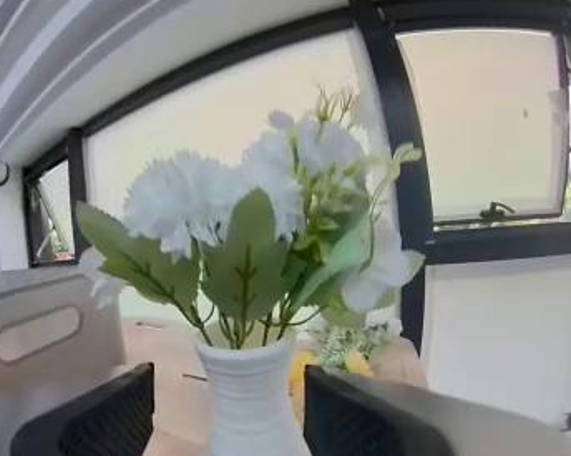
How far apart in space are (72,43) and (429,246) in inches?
67.21

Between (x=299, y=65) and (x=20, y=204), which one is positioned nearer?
(x=299, y=65)

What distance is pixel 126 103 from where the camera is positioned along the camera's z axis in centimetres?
107.0

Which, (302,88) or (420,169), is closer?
(420,169)

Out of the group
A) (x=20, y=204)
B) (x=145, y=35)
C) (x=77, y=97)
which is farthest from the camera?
(x=20, y=204)

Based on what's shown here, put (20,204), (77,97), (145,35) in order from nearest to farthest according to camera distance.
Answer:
(145,35)
(77,97)
(20,204)

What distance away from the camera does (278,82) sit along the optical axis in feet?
3.06

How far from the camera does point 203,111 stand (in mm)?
1017

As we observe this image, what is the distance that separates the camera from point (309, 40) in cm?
89.3

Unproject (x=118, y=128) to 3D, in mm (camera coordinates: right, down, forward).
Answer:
(-903, -582, 1155)

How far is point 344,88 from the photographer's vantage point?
87.1cm

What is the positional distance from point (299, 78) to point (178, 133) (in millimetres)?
582

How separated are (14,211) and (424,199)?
2.65 m

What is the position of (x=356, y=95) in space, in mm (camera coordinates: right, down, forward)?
(263, -468, 858)

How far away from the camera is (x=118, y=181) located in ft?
3.83

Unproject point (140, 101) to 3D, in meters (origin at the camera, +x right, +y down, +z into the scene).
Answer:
(-0.704, -0.662, 1.064)

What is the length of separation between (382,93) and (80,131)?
1630 millimetres

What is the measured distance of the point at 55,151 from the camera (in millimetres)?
1248

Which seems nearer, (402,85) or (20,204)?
(402,85)

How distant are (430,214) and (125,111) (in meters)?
1.45

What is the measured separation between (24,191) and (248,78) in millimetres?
2085

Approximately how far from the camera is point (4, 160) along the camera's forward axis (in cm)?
114.5

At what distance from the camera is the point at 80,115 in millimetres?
1063
